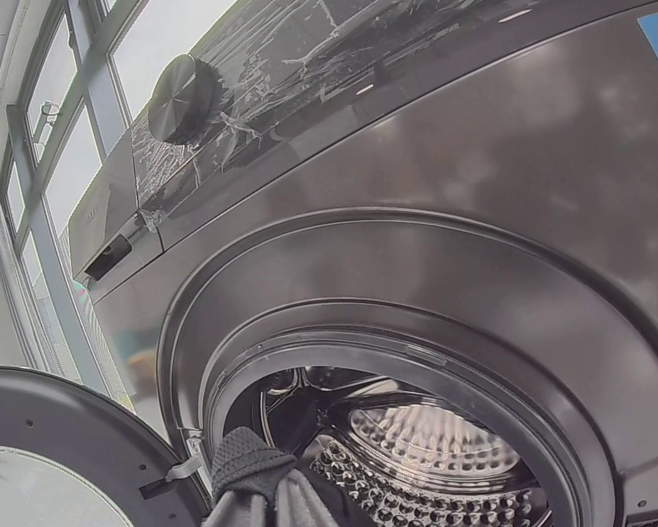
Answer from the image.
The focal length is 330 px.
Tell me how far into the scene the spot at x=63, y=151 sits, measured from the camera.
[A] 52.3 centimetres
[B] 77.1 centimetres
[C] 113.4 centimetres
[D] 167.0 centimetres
[D] 167.0 centimetres
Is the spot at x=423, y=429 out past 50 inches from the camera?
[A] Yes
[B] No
[B] No
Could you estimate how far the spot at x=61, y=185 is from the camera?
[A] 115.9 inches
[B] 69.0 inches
[B] 69.0 inches
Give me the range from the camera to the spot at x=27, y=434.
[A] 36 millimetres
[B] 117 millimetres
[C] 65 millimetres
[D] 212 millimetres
[D] 212 millimetres
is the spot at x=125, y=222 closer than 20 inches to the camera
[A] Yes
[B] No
[A] Yes
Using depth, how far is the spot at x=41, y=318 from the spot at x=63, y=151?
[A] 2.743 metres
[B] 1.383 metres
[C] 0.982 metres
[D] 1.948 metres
[D] 1.948 metres
